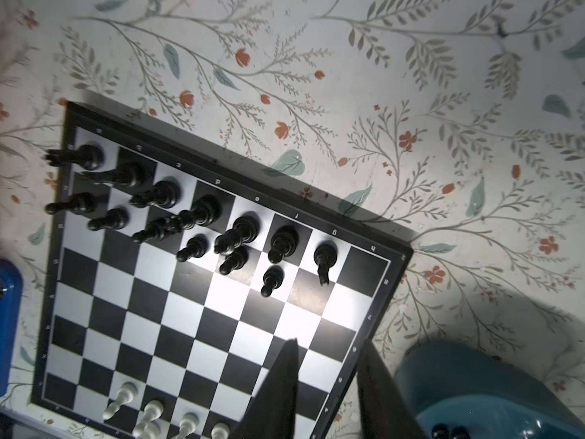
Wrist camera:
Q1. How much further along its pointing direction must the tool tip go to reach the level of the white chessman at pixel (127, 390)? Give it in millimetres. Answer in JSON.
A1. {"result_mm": 74}

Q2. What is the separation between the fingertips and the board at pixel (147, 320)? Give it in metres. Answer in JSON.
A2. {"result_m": 0.202}

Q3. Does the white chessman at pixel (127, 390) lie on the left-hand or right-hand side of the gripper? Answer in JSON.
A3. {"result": "left"}

